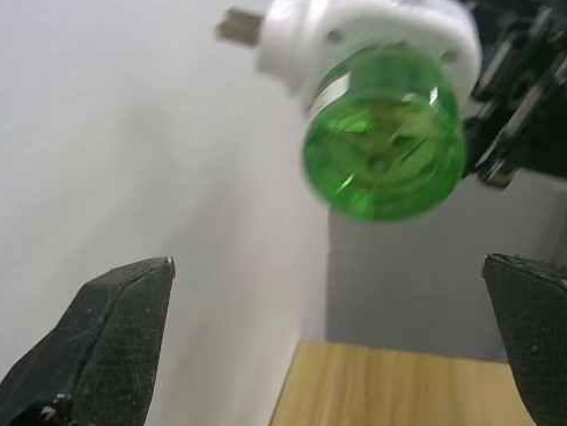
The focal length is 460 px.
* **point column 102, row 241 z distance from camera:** 18.3 cm.
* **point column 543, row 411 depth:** 7.6 cm.
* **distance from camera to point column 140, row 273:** 8.6 cm.
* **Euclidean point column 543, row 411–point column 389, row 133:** 7.2 cm.
